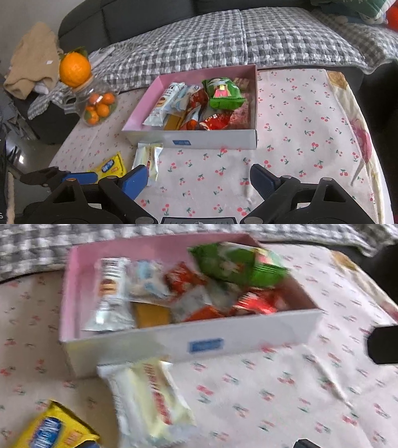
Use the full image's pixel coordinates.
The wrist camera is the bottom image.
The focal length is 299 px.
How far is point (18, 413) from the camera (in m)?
0.234
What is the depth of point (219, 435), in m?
0.230
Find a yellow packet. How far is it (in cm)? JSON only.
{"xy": [51, 433], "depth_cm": 20.2}
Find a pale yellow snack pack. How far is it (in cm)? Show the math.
Position in the image: (151, 409)
Edge pixels: (116, 413), (182, 397)
Apparent size = √((182 − 116)² + (413 − 397)²) = 68 px
True size ≈ 5.4 cm
Depth = focal length × true size / apparent size = 299 × 5.4 / 68 = 23.7 cm
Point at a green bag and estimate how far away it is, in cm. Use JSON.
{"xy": [239, 262], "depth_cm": 28.4}
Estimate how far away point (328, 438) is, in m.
0.234
